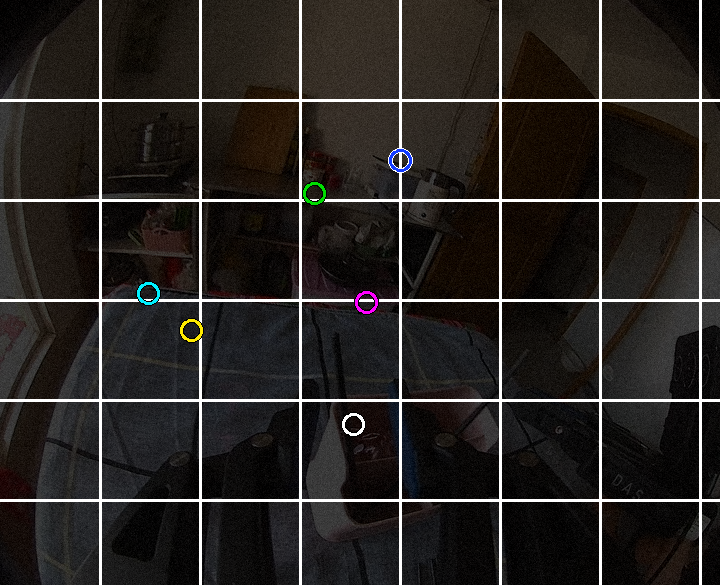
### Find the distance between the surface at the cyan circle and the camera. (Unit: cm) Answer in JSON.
{"answer_cm": 38.6}

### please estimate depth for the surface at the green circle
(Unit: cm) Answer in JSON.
{"answer_cm": 112.8}

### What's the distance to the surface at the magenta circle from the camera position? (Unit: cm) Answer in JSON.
{"answer_cm": 131.5}

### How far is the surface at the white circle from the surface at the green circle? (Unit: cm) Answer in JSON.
{"answer_cm": 107.9}

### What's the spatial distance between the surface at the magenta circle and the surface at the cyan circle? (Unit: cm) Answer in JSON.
{"answer_cm": 101.2}

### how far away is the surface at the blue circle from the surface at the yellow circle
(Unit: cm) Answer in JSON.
{"answer_cm": 141.2}

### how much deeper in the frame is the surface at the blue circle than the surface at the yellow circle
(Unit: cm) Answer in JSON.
{"answer_cm": 106.8}

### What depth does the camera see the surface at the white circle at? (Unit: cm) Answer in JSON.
{"answer_cm": 20.6}

